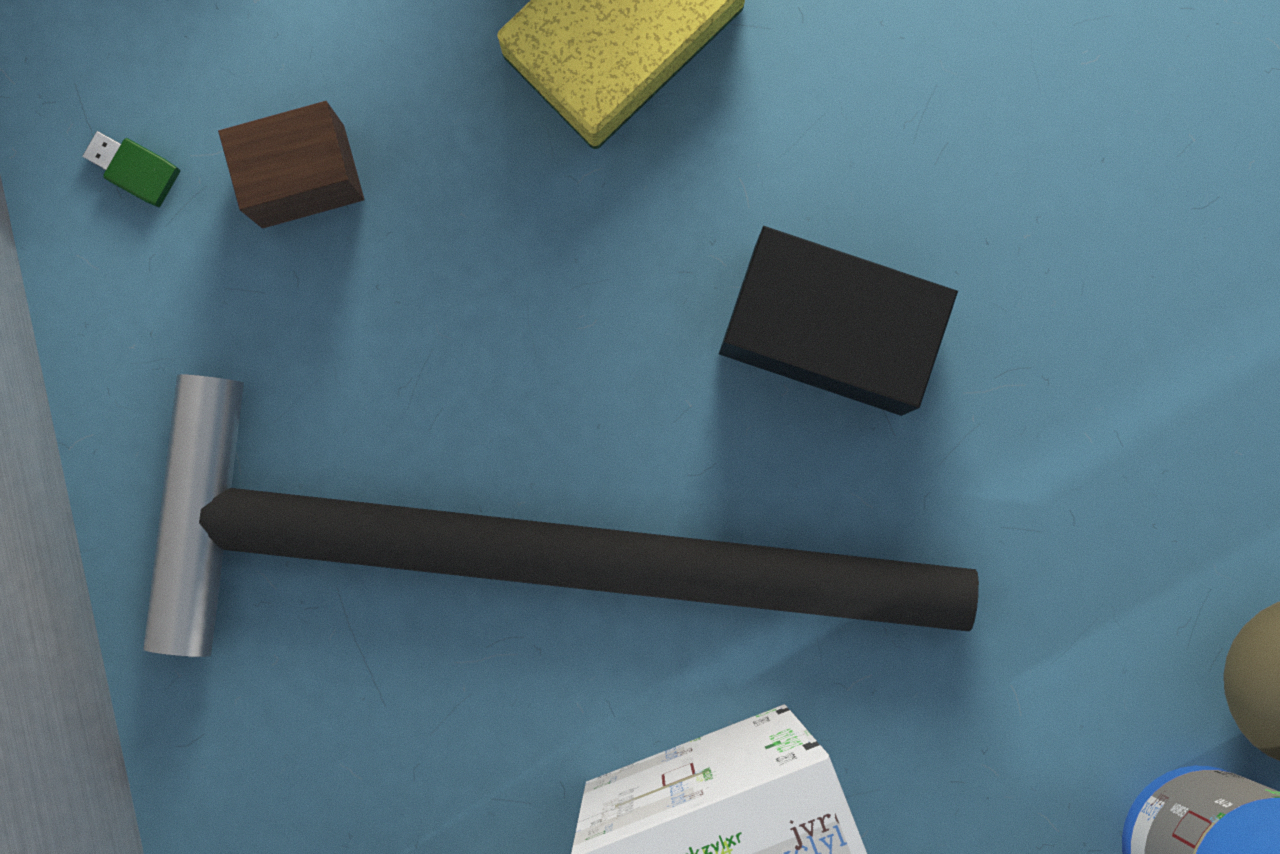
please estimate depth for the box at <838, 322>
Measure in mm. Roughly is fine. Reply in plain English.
Its depth is about 760 mm.

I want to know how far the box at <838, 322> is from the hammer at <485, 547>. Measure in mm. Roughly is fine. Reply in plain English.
Close to 164 mm.

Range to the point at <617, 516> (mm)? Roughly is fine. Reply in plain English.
I'd estimate 810 mm.

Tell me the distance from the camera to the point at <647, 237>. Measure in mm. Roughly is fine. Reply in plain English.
Depth: 816 mm.

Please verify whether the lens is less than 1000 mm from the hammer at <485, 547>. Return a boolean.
true

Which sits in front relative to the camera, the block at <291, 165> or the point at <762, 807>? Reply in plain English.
The point at <762, 807> is closer to the camera.

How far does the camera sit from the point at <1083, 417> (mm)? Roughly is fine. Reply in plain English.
Roughly 813 mm.

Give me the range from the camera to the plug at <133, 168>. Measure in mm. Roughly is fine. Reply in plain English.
The camera is 808 mm from the plug at <133, 168>.

